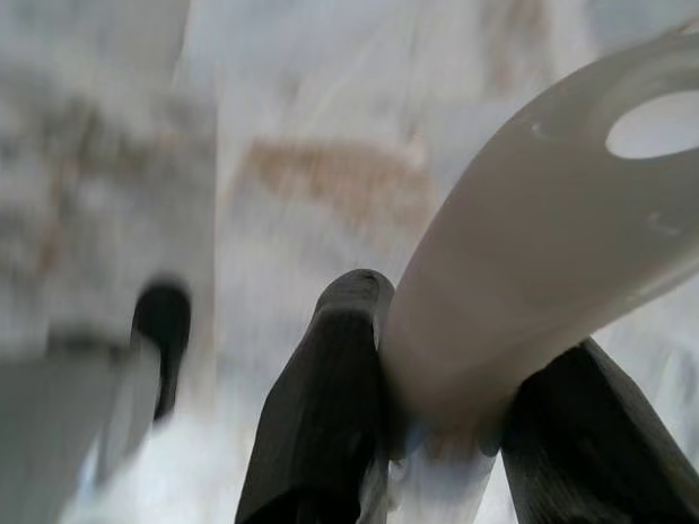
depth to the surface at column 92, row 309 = 24.4 in.
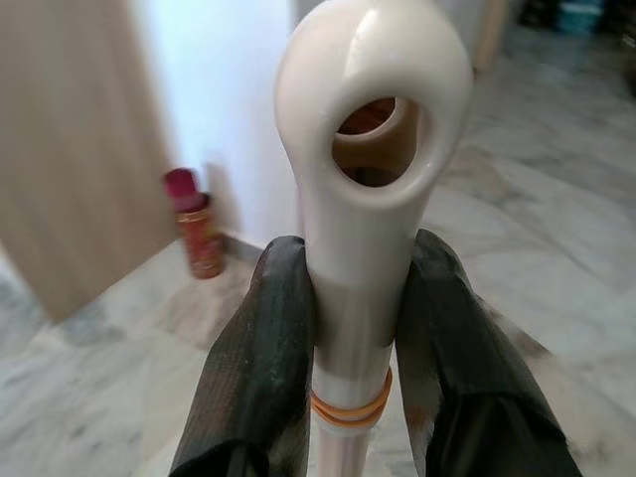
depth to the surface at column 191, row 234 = 40.8 in.
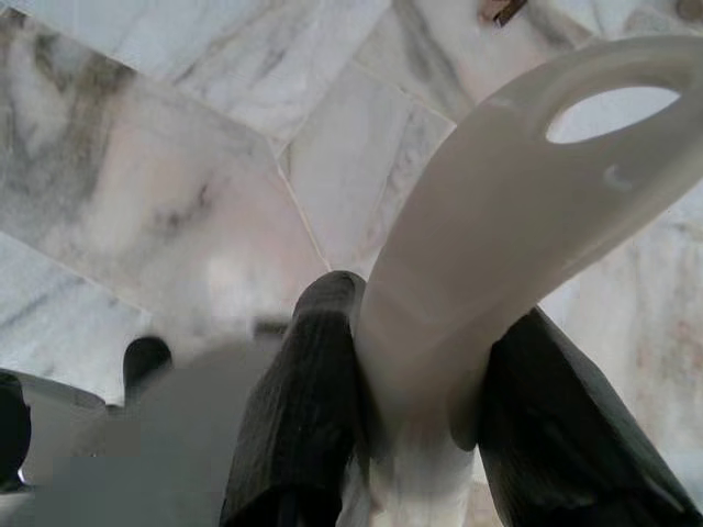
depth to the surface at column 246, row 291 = 25.2 in.
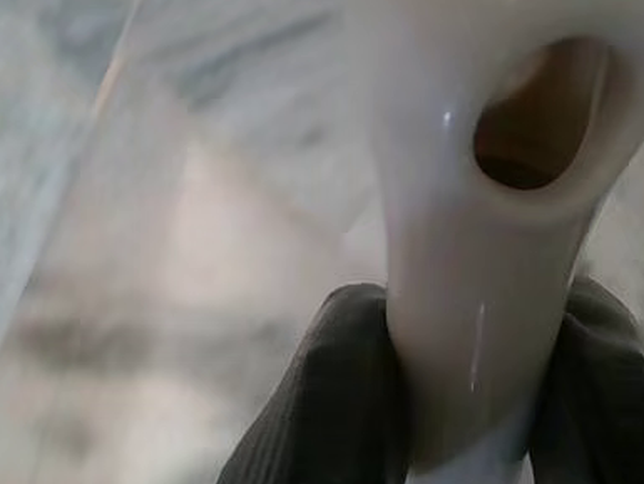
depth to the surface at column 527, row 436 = 3.4 in.
